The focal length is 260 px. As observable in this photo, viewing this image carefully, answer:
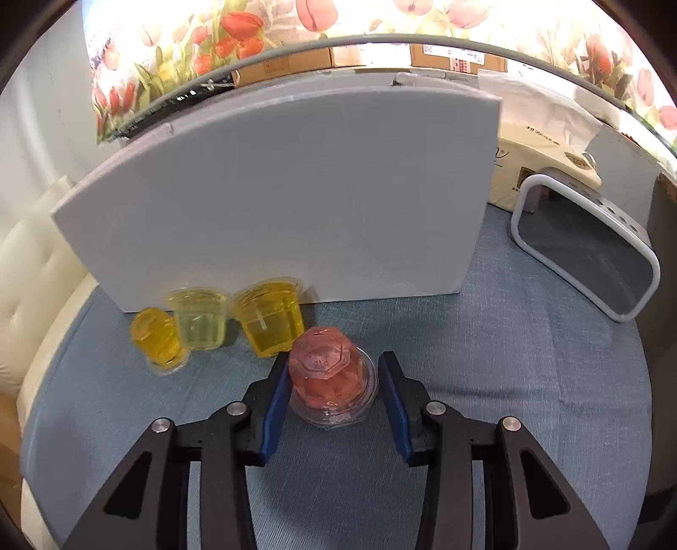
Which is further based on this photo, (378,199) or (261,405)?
(378,199)

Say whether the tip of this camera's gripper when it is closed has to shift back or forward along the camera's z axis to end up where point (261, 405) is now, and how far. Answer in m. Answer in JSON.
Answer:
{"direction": "back", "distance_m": 0.053}

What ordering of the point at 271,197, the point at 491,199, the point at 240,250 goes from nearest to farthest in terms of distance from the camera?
the point at 271,197
the point at 240,250
the point at 491,199

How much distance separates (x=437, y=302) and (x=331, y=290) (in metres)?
0.066

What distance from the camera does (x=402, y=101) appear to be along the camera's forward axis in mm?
72

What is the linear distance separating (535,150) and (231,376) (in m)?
0.284

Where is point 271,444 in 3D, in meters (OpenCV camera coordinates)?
(-0.019, 0.046, 0.068)

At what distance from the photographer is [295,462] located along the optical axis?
0.102 metres

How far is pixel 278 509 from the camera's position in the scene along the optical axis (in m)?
0.086

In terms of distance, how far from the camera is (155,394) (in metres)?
0.128

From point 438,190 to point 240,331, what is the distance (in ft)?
0.447

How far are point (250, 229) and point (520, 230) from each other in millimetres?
203

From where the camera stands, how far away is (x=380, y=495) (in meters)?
0.087

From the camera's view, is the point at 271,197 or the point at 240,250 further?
the point at 240,250

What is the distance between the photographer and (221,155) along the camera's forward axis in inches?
3.44

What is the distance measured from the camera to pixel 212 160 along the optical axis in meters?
0.089

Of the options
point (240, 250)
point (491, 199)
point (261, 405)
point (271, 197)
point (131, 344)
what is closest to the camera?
point (261, 405)

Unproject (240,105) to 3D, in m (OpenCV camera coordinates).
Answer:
(-0.104, -0.206, 0.219)

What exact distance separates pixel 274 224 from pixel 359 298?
6.9 cm

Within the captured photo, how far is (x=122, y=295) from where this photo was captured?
15.9 cm

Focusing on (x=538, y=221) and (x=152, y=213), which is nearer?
(x=152, y=213)

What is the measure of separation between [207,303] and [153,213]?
0.060 meters

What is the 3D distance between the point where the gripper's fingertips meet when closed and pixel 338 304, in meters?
0.042

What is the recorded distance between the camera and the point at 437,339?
0.136 meters

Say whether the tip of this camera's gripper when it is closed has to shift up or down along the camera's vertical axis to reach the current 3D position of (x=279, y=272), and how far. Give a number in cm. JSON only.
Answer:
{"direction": "up", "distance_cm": 4.7}

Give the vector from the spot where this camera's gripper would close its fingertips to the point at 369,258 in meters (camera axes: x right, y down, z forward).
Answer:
(0.016, -0.053, 0.002)

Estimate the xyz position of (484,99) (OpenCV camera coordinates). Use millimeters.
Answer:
(56, -72, 65)
